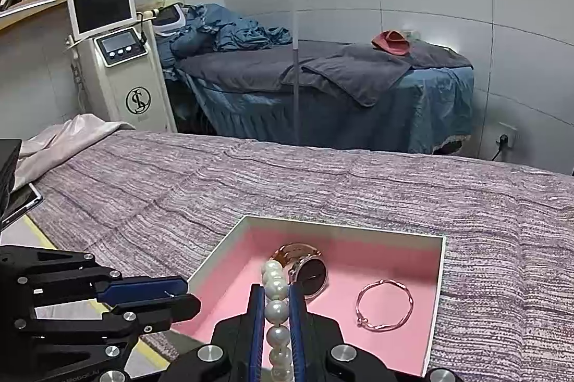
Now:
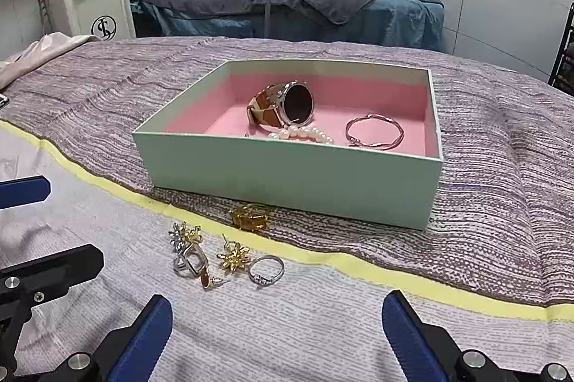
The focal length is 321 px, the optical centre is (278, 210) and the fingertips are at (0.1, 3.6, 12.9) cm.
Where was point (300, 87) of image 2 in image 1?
[314, 261]
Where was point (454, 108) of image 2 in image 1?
[471, 259]
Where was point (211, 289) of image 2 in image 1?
out of view
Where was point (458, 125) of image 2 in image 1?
[471, 285]
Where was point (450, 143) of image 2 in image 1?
[458, 314]
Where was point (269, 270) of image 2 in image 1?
out of view
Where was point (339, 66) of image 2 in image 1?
[354, 232]
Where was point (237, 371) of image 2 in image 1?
out of view
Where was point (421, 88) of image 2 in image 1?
[434, 254]
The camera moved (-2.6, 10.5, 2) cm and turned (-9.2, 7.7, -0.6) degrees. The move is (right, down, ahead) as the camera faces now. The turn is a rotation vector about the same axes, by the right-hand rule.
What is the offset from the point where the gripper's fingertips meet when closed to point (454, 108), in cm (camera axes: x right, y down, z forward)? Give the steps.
In image 1: (471, 259)
Lens distortion: too large to triangulate
Estimated depth ≈ 27.1 cm
Right of the camera ≈ 17.4 cm
Down from the camera ≈ -10.1 cm
From the fingertips = (right, down, depth) - fingertips = (17.4, -10.1, 27.1) - (0.1, 3.6, 12.9) = (17.3, -13.7, 14.2) cm
Between the fingers? no
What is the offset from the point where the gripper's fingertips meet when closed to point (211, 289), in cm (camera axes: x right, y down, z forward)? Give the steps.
In image 1: out of view, so can't triangulate
Estimated depth ≈ 16.2 cm
Right of the camera ≈ -3.5 cm
Down from the camera ≈ 4.1 cm
From the fingertips = (right, down, depth) - fingertips = (-3.5, 4.1, 16.2) - (0.1, 3.6, 12.9) = (-3.6, 0.5, 3.3) cm
Between the fingers? no
